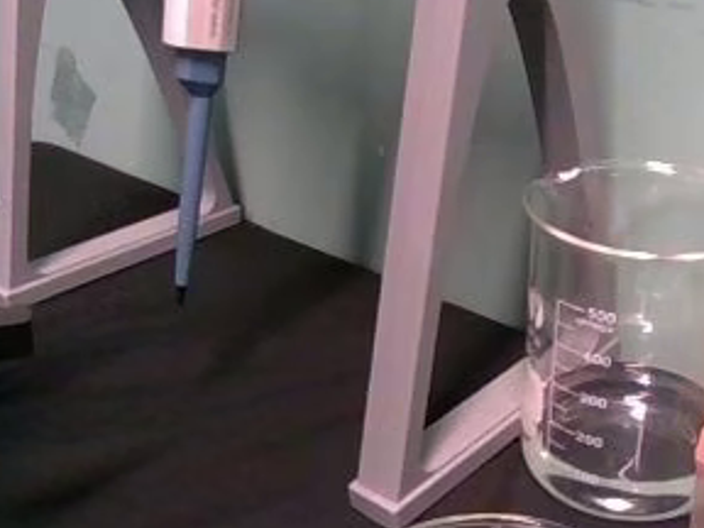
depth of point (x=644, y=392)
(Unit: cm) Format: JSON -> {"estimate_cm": 33}
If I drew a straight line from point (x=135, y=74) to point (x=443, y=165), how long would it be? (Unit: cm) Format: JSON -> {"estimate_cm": 42}
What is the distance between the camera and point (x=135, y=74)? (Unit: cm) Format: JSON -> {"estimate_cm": 69}
